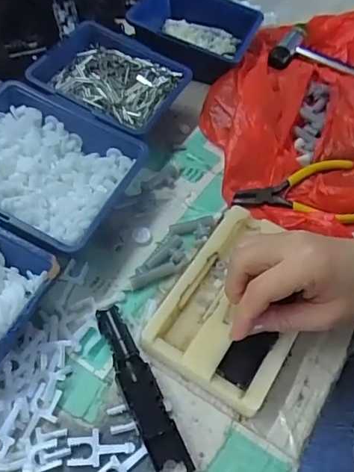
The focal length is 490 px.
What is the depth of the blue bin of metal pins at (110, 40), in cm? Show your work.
Edges: (52, 46), (170, 106)
True size ≈ 12.7 cm
Apparent size = sqrt((170 - 52)^2 + (106 - 46)^2) = 132 px
Depth = focal length * true size / apparent size = 490 * 12.7 / 132 = 47.1 cm
